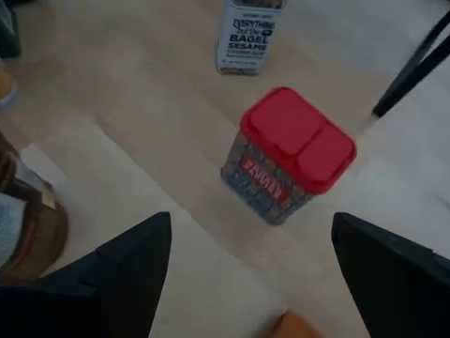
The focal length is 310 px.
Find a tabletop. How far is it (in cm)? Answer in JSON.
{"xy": [446, 188], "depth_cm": 28.9}
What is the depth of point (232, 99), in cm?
28.7
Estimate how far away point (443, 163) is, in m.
0.301
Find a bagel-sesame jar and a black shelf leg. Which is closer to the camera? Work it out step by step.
Bagel-sesame jar: at (244, 35), depth ≈ 25.8 cm
Black shelf leg: at (435, 54), depth ≈ 23.1 cm
Compare the depths: 23.1 < 25.8
Closer: black shelf leg
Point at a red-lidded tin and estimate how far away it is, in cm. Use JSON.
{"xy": [290, 154], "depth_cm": 17.5}
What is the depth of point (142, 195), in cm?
23.4
